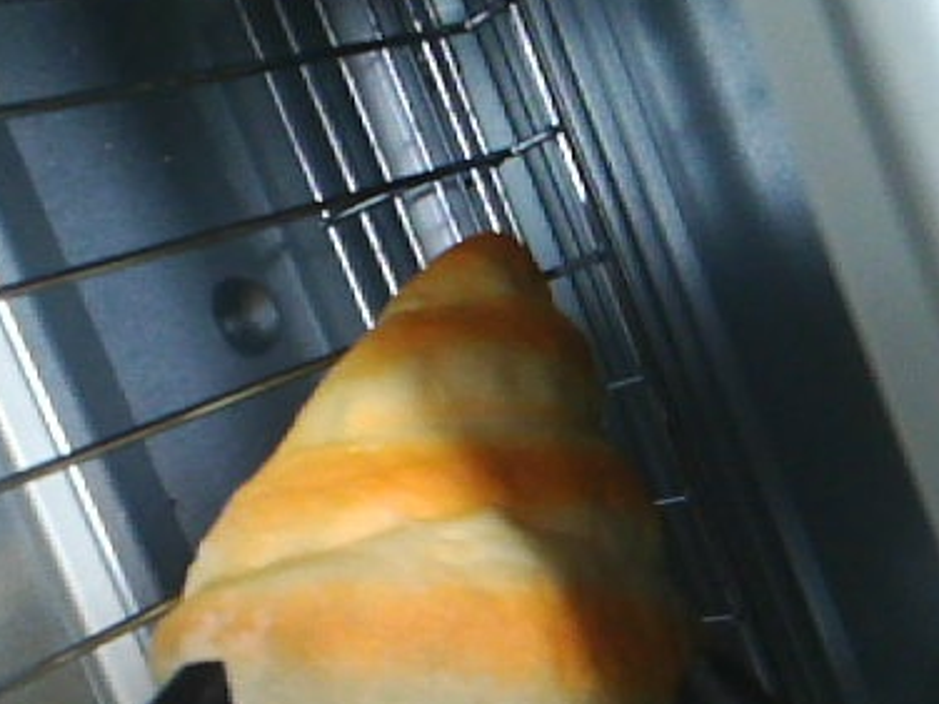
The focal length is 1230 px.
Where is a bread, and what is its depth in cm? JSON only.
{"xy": [428, 597], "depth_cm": 11.6}
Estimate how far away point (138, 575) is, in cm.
20.5
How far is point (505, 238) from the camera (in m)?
0.174
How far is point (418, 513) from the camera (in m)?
0.125
